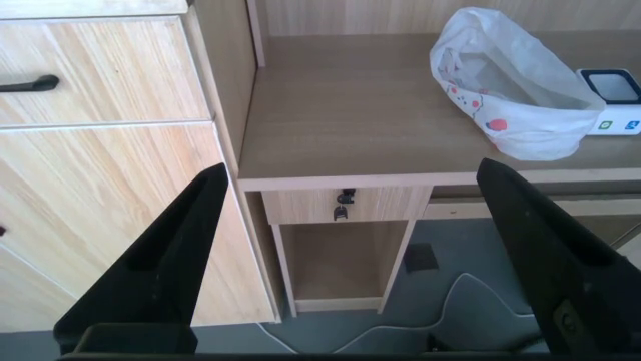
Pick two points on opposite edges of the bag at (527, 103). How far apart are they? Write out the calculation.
True span ≈ 33.7 cm
Edges: (443, 27), (577, 148)
Span in the image = √((577 - 443)² + (148 - 27)²) = 181 px
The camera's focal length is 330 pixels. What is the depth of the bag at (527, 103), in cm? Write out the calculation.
Distance = focal length × true span / span in the image = 330 × 33.7 / 181 = 61.4 cm
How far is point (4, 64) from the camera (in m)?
0.351
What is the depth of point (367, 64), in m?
0.710
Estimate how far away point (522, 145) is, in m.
0.517
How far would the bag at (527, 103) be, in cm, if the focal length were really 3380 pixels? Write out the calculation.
Distance = focal length × true span / span in the image = 3380 × 33.7 / 181 = 629.3 cm
